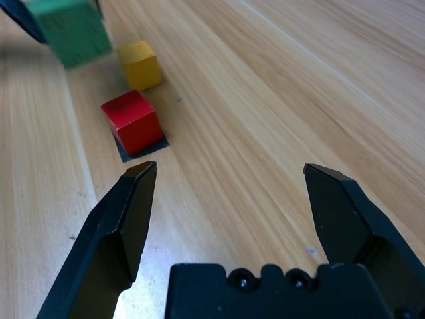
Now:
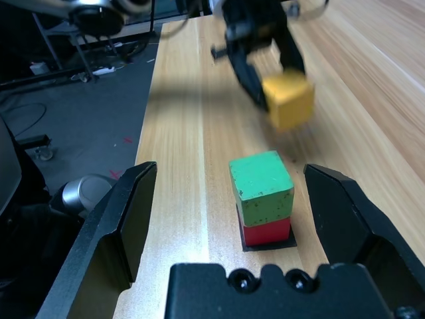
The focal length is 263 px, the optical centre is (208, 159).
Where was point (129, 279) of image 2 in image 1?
on the gripper
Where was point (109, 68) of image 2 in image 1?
out of view
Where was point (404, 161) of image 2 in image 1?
[246, 66]
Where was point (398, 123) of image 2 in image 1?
[239, 41]
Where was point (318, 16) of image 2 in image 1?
out of view
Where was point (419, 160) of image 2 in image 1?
[256, 64]
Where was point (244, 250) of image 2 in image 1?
[124, 163]
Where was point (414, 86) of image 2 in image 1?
[249, 12]
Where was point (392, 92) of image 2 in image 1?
[234, 18]
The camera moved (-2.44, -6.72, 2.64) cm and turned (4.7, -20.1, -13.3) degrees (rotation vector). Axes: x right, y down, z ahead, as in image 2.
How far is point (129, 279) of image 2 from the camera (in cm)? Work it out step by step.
Match in image 1: it moves with the camera, so can't triangulate
Estimated depth ~ 9.2 cm
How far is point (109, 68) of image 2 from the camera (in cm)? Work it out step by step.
Match in image 1: out of view, so can't triangulate
Estimated depth ~ 236.1 cm
